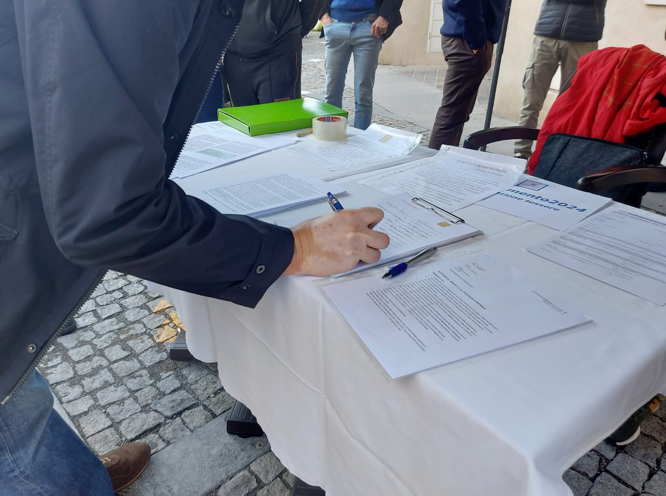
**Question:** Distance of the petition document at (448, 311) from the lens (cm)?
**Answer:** 67.7cm.

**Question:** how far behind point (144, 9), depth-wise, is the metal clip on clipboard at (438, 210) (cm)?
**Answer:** 32.2cm.

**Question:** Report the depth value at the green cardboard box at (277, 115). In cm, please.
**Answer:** 133.2cm.

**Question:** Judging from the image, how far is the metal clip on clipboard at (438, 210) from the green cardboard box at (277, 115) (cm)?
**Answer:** 58.0cm.

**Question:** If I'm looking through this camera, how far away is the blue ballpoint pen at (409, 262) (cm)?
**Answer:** 76.1cm.

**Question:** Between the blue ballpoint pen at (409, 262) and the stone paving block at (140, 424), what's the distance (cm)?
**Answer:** 78.2cm.

